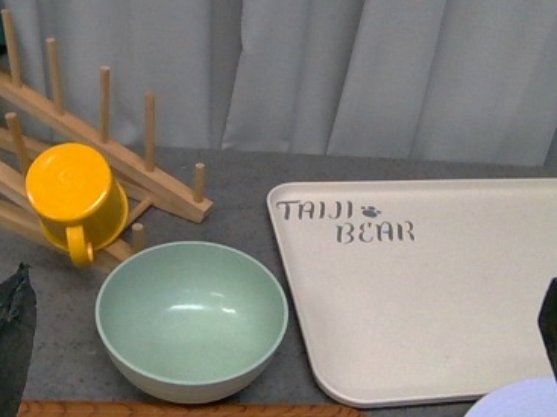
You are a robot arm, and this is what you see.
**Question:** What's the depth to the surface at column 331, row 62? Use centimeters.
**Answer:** ~67.4 cm

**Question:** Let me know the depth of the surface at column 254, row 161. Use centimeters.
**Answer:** ~70.9 cm

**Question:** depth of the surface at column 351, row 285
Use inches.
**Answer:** ~21.5 in

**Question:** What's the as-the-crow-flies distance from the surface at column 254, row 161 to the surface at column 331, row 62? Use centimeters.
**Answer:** ~14.2 cm

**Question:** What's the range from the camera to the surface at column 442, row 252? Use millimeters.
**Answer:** ~604 mm

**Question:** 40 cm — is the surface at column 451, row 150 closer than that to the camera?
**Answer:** no

